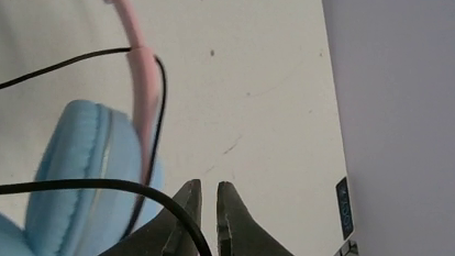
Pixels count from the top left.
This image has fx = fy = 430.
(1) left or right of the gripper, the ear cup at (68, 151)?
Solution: left
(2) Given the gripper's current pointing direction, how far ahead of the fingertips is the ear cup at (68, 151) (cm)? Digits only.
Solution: 3.2
